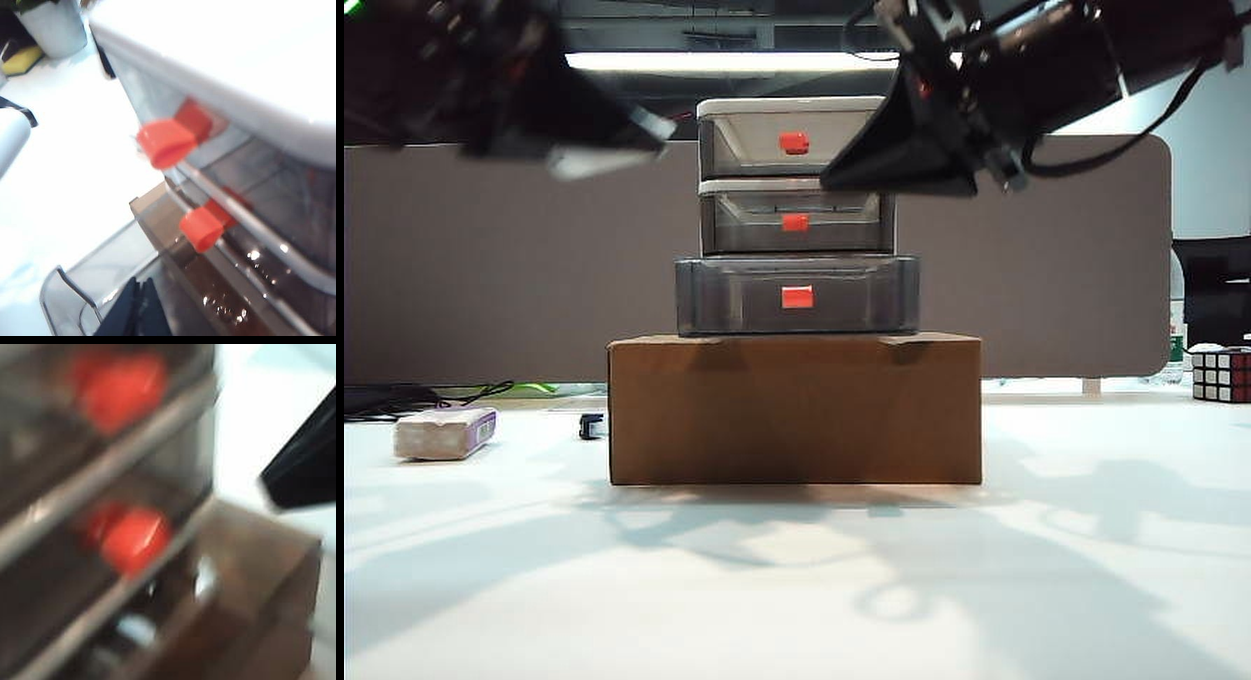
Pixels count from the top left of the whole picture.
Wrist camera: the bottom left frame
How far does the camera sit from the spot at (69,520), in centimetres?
Around 19.8 cm.
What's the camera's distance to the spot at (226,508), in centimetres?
The depth is 33.3 cm.
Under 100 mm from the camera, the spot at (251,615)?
Nope
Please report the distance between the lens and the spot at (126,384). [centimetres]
Maybe 17.6 cm.
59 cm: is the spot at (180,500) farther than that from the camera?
Nope
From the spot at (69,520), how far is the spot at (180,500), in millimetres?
Straight line: 65 mm.
